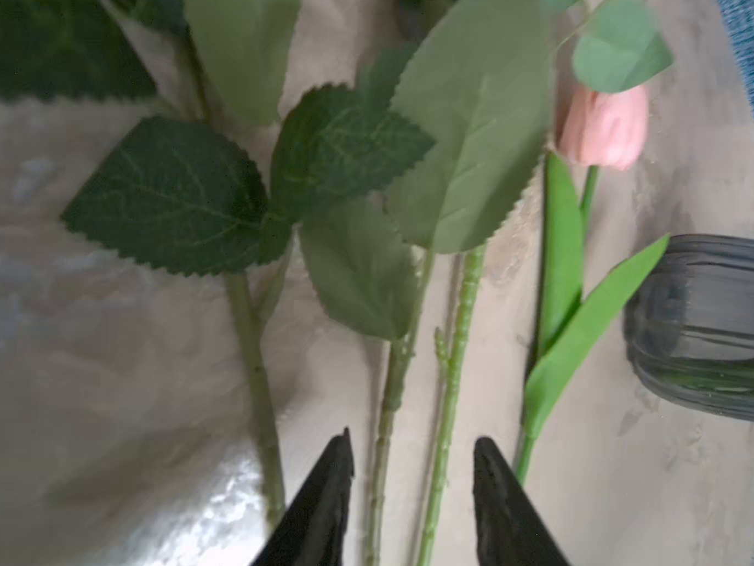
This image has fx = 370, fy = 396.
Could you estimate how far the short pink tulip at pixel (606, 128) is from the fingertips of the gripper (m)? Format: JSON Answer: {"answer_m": 0.14}
